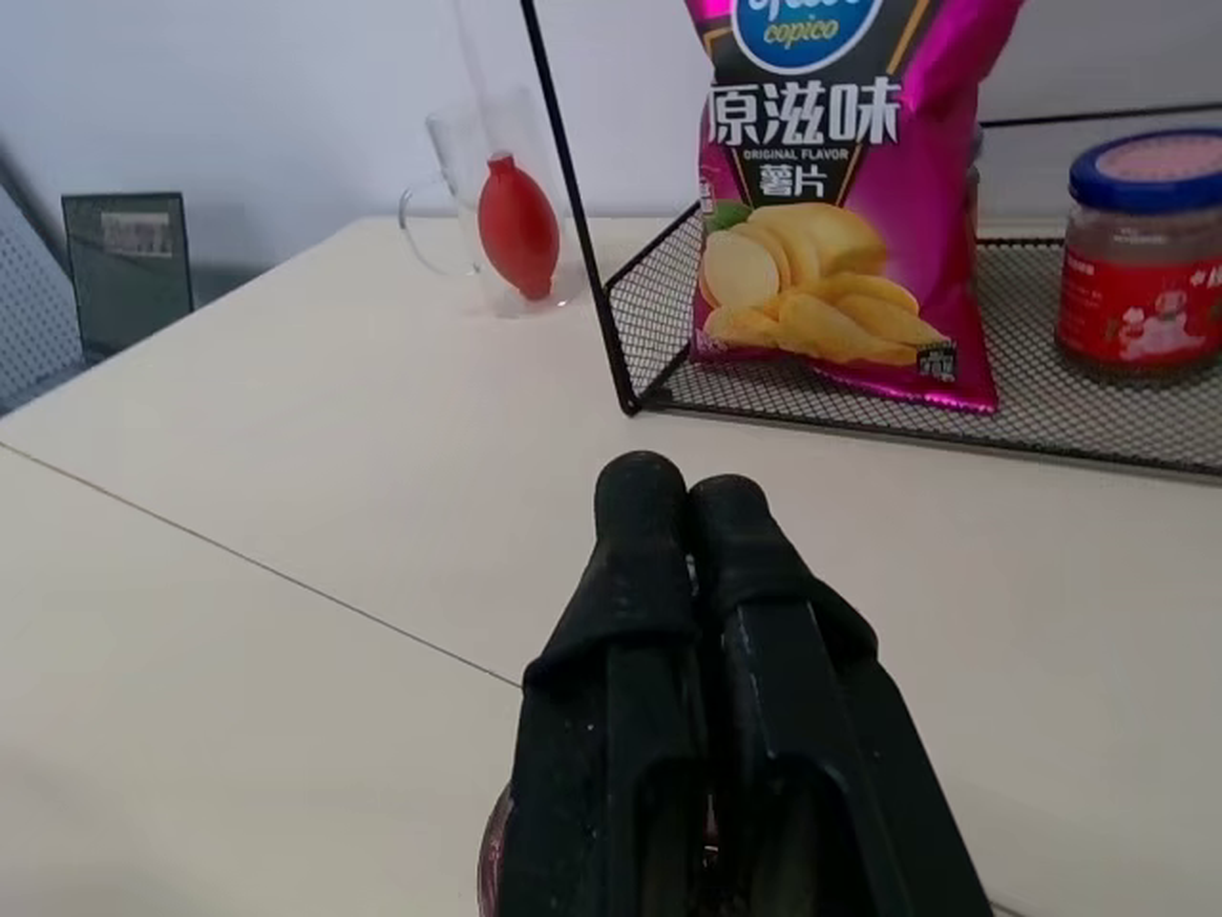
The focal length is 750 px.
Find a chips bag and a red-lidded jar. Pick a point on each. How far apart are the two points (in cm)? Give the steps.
Chips bag: at (841, 191), depth ≈ 26.8 cm
Red-lidded jar: at (1146, 251), depth ≈ 26.2 cm
Gap across the image ≈ 10.9 cm
Depth gap = 26.8 - 26.2 = 0.6 cm
Distance = sqrt(gap across the image^2 + depth gap^2) = sqrt(10.9^2 + 0.6^2) = 10.9 cm
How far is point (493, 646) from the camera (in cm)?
26.4
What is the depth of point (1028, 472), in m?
0.272
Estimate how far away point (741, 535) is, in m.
0.083
